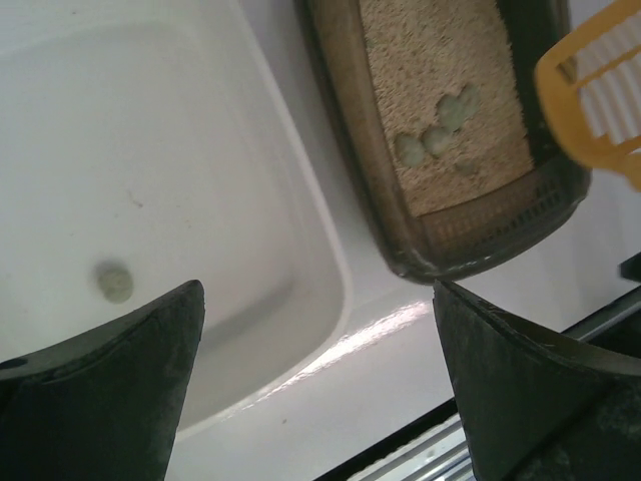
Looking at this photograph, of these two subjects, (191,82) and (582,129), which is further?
(191,82)

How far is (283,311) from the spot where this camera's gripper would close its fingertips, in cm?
25.3

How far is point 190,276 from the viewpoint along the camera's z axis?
369 mm

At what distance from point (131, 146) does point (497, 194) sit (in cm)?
35.0

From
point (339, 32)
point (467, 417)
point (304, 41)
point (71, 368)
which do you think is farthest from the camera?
point (304, 41)

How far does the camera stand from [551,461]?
76 millimetres

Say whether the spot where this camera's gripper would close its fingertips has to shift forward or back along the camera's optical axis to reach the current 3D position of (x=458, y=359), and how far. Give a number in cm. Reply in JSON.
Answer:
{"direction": "back", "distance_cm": 2.5}

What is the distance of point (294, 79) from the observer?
0.383 m

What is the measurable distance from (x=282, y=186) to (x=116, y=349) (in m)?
0.296

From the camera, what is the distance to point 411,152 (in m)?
0.397

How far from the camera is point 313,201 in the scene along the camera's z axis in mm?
324

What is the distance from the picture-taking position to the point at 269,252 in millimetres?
389

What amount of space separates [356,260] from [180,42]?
268 millimetres

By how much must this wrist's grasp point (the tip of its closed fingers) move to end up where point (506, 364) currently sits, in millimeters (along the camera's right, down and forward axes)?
(46, 11, -57)

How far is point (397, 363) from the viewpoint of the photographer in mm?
446

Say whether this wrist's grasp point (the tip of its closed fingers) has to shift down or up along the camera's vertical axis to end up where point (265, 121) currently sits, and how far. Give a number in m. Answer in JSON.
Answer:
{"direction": "up", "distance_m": 0.123}

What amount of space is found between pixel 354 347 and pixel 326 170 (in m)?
0.193

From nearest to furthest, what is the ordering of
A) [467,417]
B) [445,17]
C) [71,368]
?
[71,368] → [467,417] → [445,17]

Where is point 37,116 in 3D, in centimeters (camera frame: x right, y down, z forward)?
(-24.0, -10.5, 32.4)

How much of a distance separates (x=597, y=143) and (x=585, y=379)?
318 millimetres

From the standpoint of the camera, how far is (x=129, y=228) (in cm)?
35.1

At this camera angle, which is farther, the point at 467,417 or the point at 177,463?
the point at 177,463

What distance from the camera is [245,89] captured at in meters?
0.344

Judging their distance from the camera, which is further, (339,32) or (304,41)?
(304,41)

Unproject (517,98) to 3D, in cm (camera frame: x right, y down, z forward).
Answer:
(22.7, -16.7, 45.3)

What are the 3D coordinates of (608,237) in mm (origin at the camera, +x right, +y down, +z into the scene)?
(392, -4, 530)

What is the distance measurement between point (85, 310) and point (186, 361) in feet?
0.890
